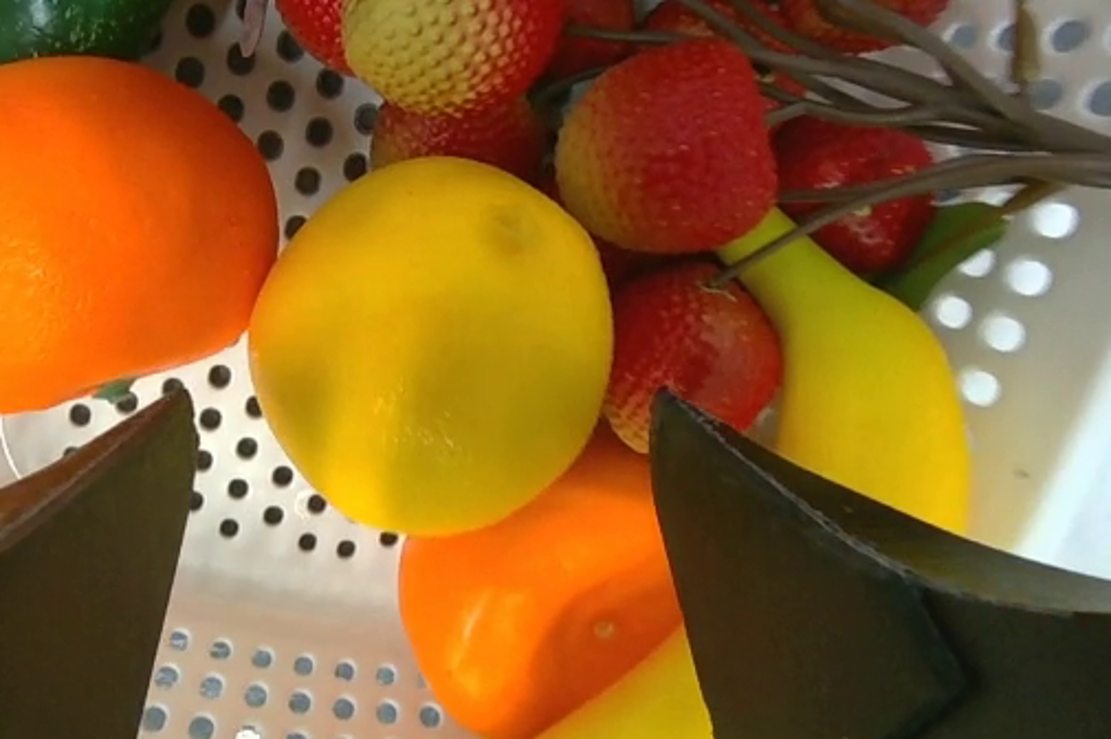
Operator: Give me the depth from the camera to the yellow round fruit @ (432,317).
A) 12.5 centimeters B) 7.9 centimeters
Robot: A) 12.5 centimeters
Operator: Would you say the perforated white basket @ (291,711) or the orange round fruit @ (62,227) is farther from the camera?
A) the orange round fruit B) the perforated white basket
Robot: B) the perforated white basket
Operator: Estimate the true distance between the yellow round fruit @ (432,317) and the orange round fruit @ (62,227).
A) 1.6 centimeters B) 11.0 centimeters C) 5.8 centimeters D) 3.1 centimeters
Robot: C) 5.8 centimeters
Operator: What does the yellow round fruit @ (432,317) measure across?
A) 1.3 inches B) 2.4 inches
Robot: B) 2.4 inches
